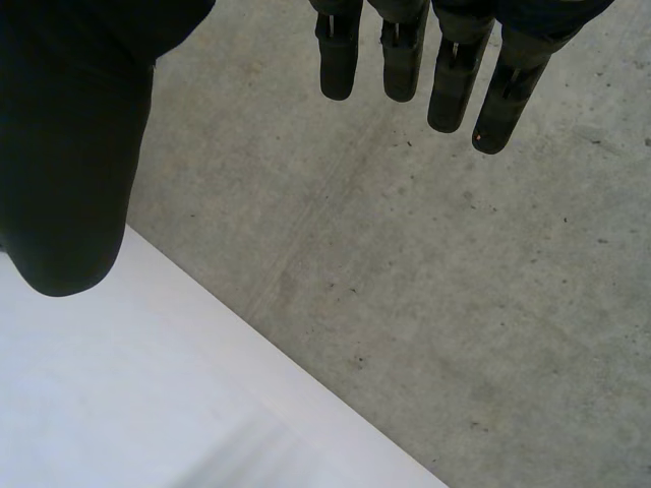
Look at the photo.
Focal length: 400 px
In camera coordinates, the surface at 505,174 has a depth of 62.3 cm.
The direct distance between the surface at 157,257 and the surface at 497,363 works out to 63.0 cm.
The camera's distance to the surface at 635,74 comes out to 57.6 cm.
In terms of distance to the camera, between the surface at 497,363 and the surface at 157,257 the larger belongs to the surface at 157,257.
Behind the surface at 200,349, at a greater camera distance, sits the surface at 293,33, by 16.8 cm.
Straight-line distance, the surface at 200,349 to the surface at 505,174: 52.9 cm.
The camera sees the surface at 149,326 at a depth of 54.1 cm.
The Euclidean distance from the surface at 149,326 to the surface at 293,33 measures 56.8 cm.
